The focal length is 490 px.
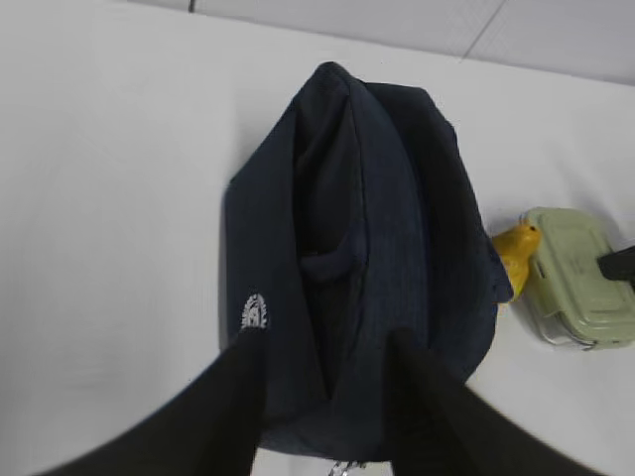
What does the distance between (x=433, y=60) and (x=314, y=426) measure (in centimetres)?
58.0

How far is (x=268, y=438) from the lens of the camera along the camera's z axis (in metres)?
0.315

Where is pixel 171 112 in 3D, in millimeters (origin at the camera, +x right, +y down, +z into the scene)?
(-150, -112, 500)

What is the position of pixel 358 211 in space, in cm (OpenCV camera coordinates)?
(2.1, -0.5, 24.6)

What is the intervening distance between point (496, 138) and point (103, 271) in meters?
0.504

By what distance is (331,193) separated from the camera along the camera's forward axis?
284 millimetres

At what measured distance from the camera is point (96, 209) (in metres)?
0.416

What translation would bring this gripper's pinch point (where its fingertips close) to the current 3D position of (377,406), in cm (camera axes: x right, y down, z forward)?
(2.7, 5.8, 12.9)

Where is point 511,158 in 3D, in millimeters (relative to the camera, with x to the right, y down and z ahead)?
(250, -82, 633)

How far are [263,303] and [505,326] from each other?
0.893 ft

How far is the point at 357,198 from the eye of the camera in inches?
9.82

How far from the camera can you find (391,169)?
0.271 m

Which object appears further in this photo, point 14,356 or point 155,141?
point 155,141

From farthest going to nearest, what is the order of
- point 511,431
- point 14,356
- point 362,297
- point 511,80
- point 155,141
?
1. point 511,80
2. point 155,141
3. point 14,356
4. point 362,297
5. point 511,431

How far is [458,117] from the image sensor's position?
0.647 metres

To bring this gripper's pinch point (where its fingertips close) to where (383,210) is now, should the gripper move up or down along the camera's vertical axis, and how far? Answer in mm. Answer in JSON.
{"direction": "up", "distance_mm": 41}

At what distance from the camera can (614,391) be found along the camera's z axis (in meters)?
0.479

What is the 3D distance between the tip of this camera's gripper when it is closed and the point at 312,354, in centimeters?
15.6

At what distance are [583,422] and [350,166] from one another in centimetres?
36.3

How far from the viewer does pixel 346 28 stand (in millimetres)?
667

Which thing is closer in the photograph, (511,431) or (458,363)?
(511,431)

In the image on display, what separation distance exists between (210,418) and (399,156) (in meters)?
0.233

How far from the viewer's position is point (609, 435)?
451 mm

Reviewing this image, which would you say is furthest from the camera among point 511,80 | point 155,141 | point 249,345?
point 511,80

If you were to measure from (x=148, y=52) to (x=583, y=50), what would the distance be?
65.3 centimetres

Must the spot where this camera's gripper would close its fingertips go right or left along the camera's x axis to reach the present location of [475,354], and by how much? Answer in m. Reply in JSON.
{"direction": "right", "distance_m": 0.079}
